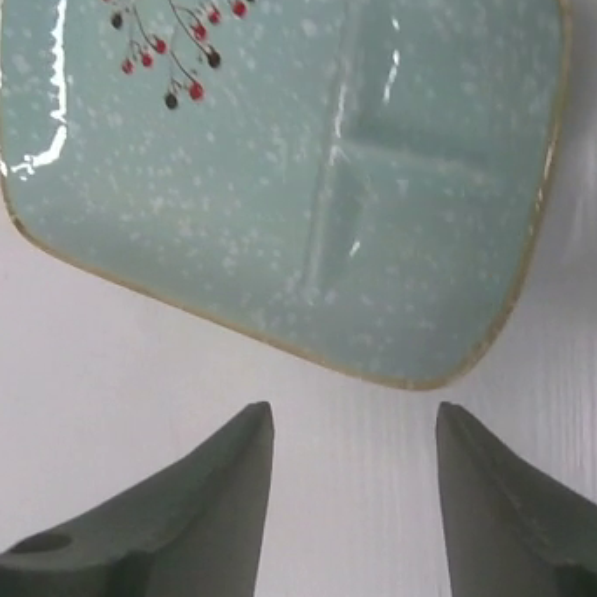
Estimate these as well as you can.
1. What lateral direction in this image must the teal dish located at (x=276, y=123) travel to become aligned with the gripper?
right
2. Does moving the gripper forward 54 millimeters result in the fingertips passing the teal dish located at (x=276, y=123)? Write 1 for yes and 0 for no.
0
